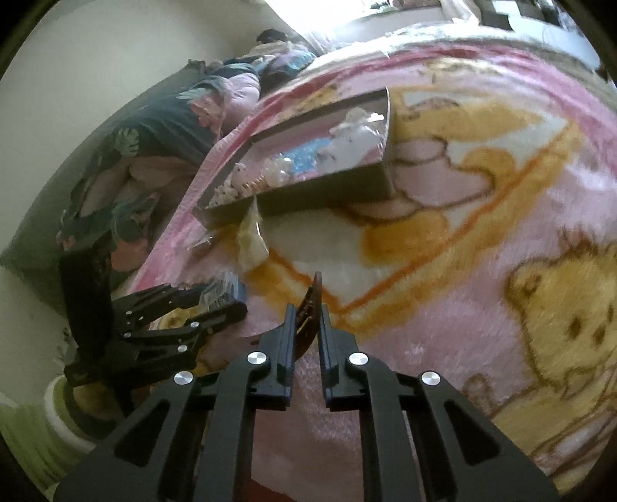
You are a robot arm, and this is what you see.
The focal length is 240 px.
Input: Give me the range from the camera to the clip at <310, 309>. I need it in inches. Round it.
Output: around 5 inches
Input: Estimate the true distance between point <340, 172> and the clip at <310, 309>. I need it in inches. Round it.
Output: around 5 inches
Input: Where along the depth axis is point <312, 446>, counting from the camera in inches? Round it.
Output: around 4 inches
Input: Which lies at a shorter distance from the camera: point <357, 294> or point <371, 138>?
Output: point <357, 294>
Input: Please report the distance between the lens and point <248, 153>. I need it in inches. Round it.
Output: around 18 inches
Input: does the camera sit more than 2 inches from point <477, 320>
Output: yep
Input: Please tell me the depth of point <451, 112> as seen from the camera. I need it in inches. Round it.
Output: around 9 inches
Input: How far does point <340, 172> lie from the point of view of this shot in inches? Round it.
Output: around 8 inches
